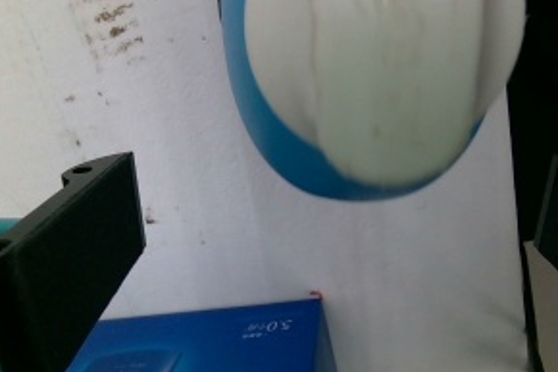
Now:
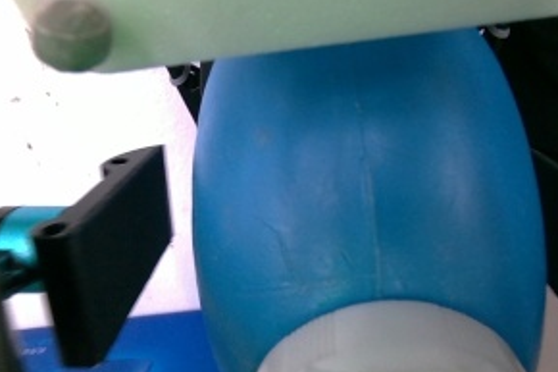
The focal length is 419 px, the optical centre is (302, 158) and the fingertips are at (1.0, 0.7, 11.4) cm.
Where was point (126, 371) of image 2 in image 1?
[155, 360]
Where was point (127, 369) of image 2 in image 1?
[157, 358]
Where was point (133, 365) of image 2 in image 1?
[162, 355]
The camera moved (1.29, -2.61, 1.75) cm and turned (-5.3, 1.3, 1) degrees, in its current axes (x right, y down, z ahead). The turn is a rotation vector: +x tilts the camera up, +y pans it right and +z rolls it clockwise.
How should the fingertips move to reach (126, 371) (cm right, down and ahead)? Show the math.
In image 1: (155, 360)
Lens distortion: small
Without the rotation = (155, 360) rotated by (5.3, -1.3, -1) degrees = (153, 318)
Disparity in y = 318 - 371 = -53 px
Pixels from centre = 318 - 158 = 160 px
Depth = (focal length * move down - pixels from centre * move ahead) / disparity = (419 * (-2.61) - 160 * 1.75) / (-53) = (-1093.59 - 280) / (-53) = -1373.59 / (-53) = 25.9 cm
Right of the camera ≈ -11.0 cm
Down from the camera ≈ 13.3 cm
From the fingertips = (right, down, depth) - fingertips = (-11.0, 13.3, 25.9) - (1.0, 0.7, 11.4) = (-12.0, 12.6, 14.5) cm
Between the fingers? no
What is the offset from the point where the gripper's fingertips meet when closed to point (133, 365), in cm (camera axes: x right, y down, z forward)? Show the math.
In image 1: (162, 355)
Lens distortion: small
Without the rotation = (162, 355) rotated by (5.3, -1.3, -1) degrees = (160, 313)
Disparity in y = 313 - 365 = -52 px
Pixels from centre = 313 - 158 = 155 px
Depth = (focal length * move down - pixels from centre * move ahead) / disparity = (419 * (-2.61) - 155 * 1.75) / (-52) = (-1093.59 - 271.25) / (-52) = -1364.84 / (-52) = 26.2 cm
Right of the camera = (x - centre x) * depth / focal length = (133 - 302) * 26.2 / 419 = -10.6 cm
Down from the camera = (y - centre y) * depth / focal length = (365 - 158) * 26.2 / 419 = 12.9 cm
From the fingertips = (right, down, depth) - fingertips = (-10.6, 12.9, 26.2) - (1.0, 0.7, 11.4) = (-11.6, 12.2, 14.8) cm
Between the fingers? no
